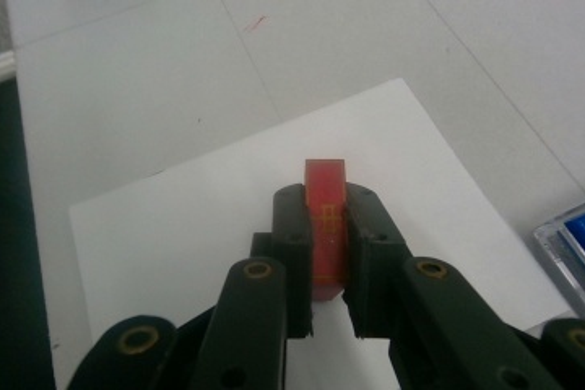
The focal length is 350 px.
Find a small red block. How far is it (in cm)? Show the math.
Pixel: (325, 213)
Edge pixels: (325, 159), (328, 297)
Apparent size = √((328 − 325)² + (297 − 159)²) = 138 px
Physical size ≈ 3.9 cm
Distance from the camera = focal length × physical size / apparent size = 350 × 3.9 / 138 = 9.9 cm
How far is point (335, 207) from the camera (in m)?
0.096
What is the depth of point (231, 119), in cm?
15.2
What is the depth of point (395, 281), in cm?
7.5
